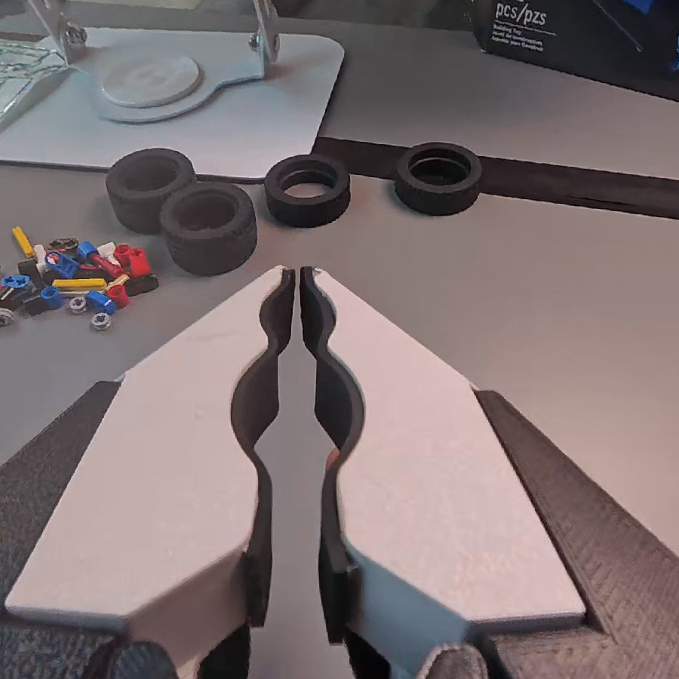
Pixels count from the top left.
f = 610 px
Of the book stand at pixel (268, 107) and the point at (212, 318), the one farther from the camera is the book stand at pixel (268, 107).
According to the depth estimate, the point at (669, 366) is 241 millimeters from the camera.
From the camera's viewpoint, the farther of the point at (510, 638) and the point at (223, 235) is the point at (223, 235).
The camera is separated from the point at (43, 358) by 247 millimeters.
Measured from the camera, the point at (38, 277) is 272 millimeters away.
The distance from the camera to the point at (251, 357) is 101 millimeters.
